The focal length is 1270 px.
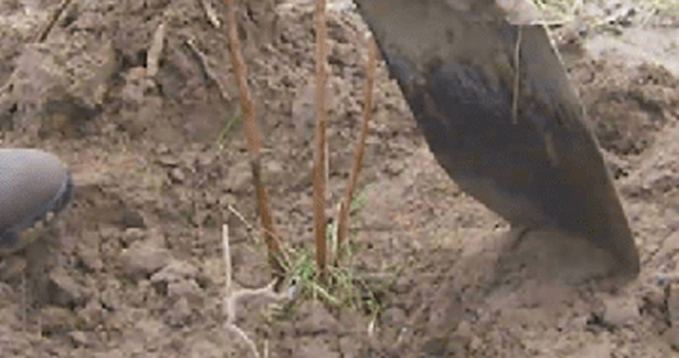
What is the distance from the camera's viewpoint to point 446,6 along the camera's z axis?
2.10m

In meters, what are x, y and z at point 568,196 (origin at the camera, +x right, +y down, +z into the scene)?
(0.40, 0.03, 2.20)

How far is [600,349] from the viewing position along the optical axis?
6.73 feet

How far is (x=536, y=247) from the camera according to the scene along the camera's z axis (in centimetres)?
228

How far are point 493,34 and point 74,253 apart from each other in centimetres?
90

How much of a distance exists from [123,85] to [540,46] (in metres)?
1.07

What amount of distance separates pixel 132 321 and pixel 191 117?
2.24 feet

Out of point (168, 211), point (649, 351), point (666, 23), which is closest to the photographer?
point (649, 351)

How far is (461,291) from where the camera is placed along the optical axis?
229 cm

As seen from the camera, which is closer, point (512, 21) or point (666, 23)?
point (512, 21)

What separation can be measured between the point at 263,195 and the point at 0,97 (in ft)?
2.85

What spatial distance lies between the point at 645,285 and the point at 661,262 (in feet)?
0.24

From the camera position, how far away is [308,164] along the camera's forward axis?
2772mm

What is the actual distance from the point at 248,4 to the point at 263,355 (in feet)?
3.35

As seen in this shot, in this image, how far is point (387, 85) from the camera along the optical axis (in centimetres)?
295

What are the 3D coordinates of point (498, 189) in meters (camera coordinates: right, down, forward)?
(0.29, 0.02, 2.30)

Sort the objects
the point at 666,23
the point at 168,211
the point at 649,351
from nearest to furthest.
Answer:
the point at 649,351 < the point at 168,211 < the point at 666,23

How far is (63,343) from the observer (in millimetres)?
2193

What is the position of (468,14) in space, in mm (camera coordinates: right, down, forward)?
(212, -271, 2099)

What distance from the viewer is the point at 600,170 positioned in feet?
6.96

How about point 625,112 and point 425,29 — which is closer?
point 425,29

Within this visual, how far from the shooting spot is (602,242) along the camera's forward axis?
2195 mm
